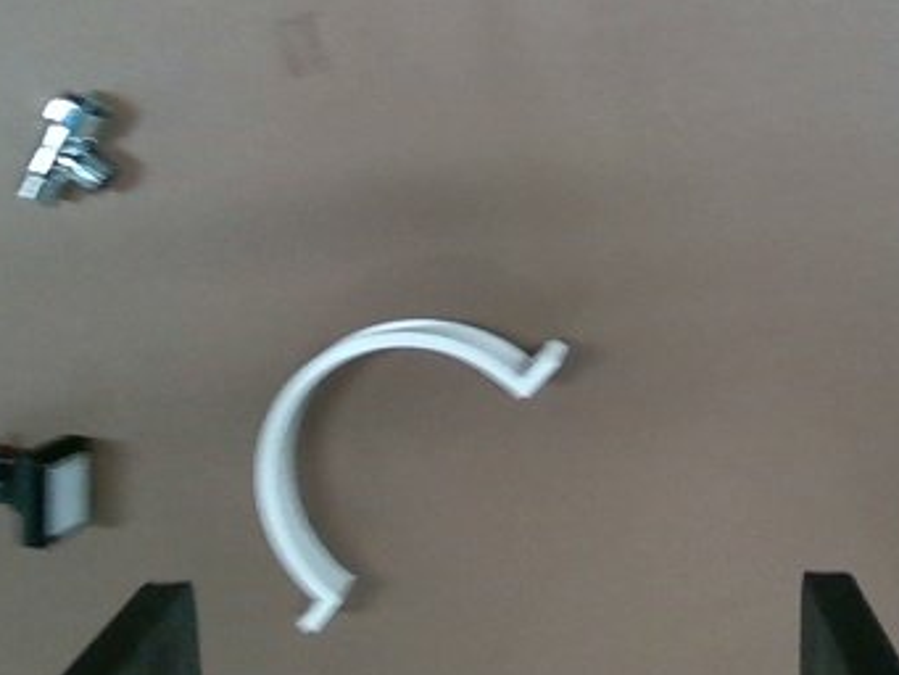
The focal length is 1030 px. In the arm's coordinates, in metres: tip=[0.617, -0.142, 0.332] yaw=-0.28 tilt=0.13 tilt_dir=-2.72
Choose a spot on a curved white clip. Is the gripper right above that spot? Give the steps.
Curved white clip: pixel (523, 373)
Going straight down, the gripper lands at: (620, 219)
Error right in the picture ~ -0.047 m
Error up in the picture ~ -0.073 m
Picture right, in the arm's axes = (cos(yaw), sin(yaw)) = (cos(-0.28), sin(-0.28)) = (0.961, -0.276)
Picture up, in the arm's axes = (-sin(yaw), cos(yaw)) = (0.276, 0.961)
Move = error right * picture right + error up * picture up = -0.047 * (0.961, -0.276) + (-0.073) * (0.276, 0.961) = (-0.065, -0.057) m
Goal = tip + move = (0.617, -0.142) + (-0.065, -0.057) = (0.552, -0.199) m
Distance to move = sqrt((-0.065)**2 + (-0.057)**2) = 0.086 m
Lined up (within 0.02 m)? 0.086 >= 0.02, so no
